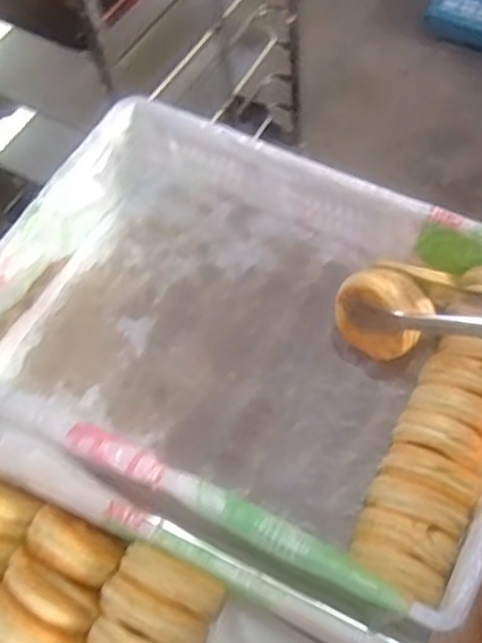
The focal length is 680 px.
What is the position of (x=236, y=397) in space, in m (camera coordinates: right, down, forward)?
(-0.003, 0.089, 0.790)

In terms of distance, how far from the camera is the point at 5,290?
0.77 meters

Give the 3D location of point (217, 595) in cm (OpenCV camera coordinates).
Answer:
(-2.0, 25.1, 62.0)

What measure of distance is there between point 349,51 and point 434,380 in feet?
5.65

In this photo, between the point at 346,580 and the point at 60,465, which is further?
the point at 60,465

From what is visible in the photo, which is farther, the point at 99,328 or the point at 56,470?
the point at 99,328

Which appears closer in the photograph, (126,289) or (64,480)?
(64,480)

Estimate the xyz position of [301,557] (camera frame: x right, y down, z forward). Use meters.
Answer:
(0.054, 0.209, 0.592)

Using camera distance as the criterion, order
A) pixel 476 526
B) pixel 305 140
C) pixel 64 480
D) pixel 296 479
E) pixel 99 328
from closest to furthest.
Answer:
pixel 476 526
pixel 64 480
pixel 296 479
pixel 99 328
pixel 305 140

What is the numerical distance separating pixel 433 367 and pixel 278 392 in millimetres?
183

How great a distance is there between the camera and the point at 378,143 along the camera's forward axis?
1999 mm

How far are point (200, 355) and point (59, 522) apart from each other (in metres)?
0.26

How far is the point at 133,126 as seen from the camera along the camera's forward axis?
91.2 cm

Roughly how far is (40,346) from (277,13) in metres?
1.09

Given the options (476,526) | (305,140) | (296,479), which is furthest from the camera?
(305,140)

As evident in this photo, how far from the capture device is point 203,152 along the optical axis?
87.6cm

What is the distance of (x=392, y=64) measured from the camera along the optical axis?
2.19 metres

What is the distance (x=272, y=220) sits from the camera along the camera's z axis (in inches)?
35.04

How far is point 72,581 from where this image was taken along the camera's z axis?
63.4 cm

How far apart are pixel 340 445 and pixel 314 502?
0.235 ft

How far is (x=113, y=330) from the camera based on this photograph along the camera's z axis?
0.86 m

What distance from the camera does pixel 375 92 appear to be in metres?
2.12

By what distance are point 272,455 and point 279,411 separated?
0.173 ft
